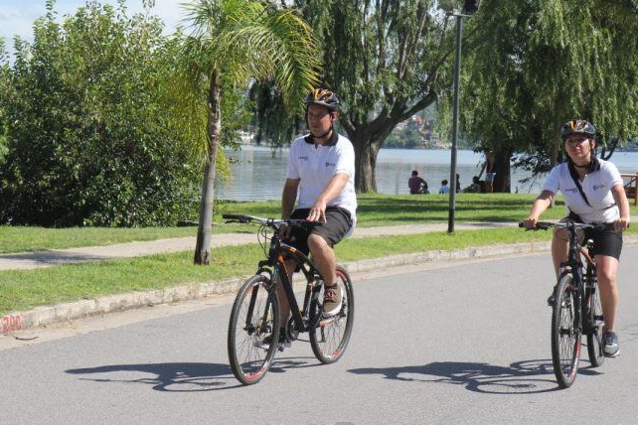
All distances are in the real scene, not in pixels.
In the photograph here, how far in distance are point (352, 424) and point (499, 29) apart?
2243 cm

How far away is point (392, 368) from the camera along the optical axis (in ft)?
23.8

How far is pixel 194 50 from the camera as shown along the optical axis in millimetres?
12212

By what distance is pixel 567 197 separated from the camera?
23.8 feet

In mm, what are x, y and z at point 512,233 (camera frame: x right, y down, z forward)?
(3476, 384, 18656)

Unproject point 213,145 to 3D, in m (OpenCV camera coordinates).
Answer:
(-1.28, -0.81, 12.62)

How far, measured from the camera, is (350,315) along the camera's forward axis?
25.1 ft

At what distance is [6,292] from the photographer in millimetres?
9350

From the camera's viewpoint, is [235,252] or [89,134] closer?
[235,252]

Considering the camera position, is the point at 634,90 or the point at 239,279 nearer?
the point at 239,279

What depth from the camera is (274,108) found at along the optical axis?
113 feet

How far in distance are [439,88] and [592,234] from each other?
28.5 m

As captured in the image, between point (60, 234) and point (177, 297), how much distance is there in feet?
20.1

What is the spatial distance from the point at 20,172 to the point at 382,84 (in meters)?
15.5

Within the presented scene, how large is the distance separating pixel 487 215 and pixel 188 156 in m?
7.57

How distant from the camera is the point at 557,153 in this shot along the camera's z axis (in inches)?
1087

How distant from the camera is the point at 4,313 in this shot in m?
8.37

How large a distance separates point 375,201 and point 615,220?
81.2 ft

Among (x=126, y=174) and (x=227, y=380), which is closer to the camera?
(x=227, y=380)

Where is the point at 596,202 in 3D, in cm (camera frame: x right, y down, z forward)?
(192, -7, 717)

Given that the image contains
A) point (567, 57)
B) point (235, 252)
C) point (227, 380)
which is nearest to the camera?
point (227, 380)

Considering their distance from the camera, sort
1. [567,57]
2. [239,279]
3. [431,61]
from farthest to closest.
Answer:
1. [431,61]
2. [567,57]
3. [239,279]

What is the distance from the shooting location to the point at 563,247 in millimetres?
7207
